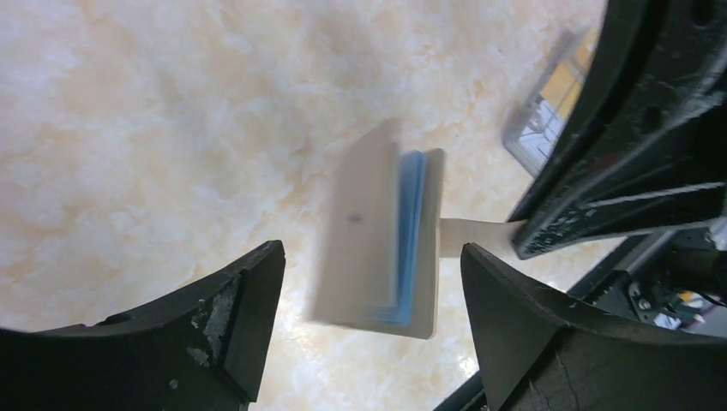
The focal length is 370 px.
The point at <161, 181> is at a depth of 30 cm.
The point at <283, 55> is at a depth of 34 cm.
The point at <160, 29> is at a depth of 30 cm.
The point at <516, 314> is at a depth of 9 cm.
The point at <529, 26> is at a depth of 45 cm.
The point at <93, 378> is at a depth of 5 cm.
